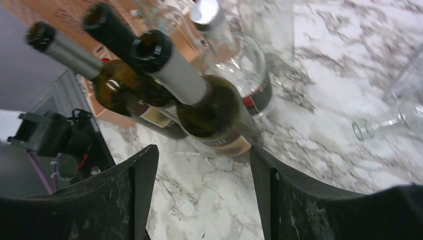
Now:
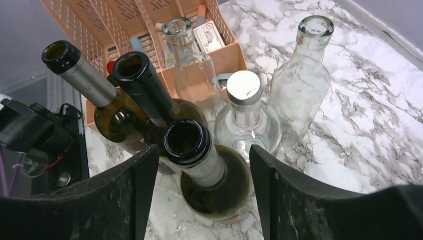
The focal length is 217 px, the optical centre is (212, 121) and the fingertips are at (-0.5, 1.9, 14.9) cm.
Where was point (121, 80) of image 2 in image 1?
[90, 28]
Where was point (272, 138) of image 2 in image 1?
[260, 71]
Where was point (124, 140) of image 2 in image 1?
[126, 107]
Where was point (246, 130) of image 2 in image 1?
[227, 61]
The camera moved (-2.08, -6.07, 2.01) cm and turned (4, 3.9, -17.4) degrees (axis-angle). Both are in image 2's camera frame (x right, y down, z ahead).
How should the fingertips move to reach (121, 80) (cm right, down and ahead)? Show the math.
Same point in image 1: (90, 28)
Lens distortion: small
Without the rotation = (90, 28) rotated by (-4, -3.9, 17.4) degrees = (106, 8)
Shift in y = 8 − 80 = -72 px
Pixels from centre = 8 − 121 = -113 px
Depth = (focal length × move down − pixels from centre × move ahead) / shift = (217 × (-6.07) − (-113) × 2.01) / (-72) = (-1317.19 − (-227.13)) / (-72) = -1090.06 / (-72) = 15.1 cm
Right of the camera = (x − centre x) × depth / focal length = (121 − 212) × 15.1 / 217 = -6.3 cm
Down from the camera = (y − centre y) × depth / focal length = (80 − 121) × 15.1 / 217 = -2.9 cm
Offset = (right, down, depth) − fingertips = (-6.3, -2.9, 15.1) − (-0.5, 1.9, 14.9) = (-5.8, -4.8, 0.2) cm
Would closing now pinch that exact spot? no
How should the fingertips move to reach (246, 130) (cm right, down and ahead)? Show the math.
Same point in image 1: (227, 61)
Lens distortion: small
Without the rotation = (227, 61) rotated by (-4, -3.9, 17.4) degrees = (227, 82)
Shift in y = 82 − 130 = -48 px
Pixels from centre = 82 − 121 = -39 px
Depth = (focal length × move down − pixels from centre × move ahead) / shift = (217 × (-6.07) − (-39) × 2.01) / (-48) = (-1317.19 − (-78.39)) / (-48) = -1238.8 / (-48) = 25.8 cm
Right of the camera = (x − centre x) × depth / focal length = (246 − 212) × 25.8 / 217 = 4.0 cm
Down from the camera = (y − centre y) × depth / focal length = (130 − 121) × 25.8 / 217 = 1.1 cm
Offset = (right, down, depth) − fingertips = (4.0, 1.1, 25.8) − (-0.5, 1.9, 14.9) = (4.5, -0.8, 10.9) cm
Would closing now pinch that exact spot? no
